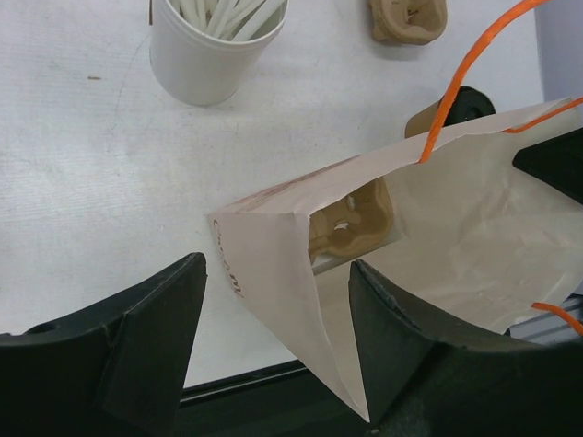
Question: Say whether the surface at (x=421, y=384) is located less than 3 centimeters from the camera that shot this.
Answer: no

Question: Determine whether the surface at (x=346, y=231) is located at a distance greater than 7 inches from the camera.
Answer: yes

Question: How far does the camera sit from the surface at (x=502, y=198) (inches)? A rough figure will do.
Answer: The depth is 12 inches.

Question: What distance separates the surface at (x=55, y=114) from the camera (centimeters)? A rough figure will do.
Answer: 36 centimeters.

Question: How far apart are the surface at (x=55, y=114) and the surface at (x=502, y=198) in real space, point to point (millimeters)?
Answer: I get 424 millimeters.

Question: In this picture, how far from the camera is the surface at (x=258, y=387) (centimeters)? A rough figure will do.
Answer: I'd estimate 43 centimeters.

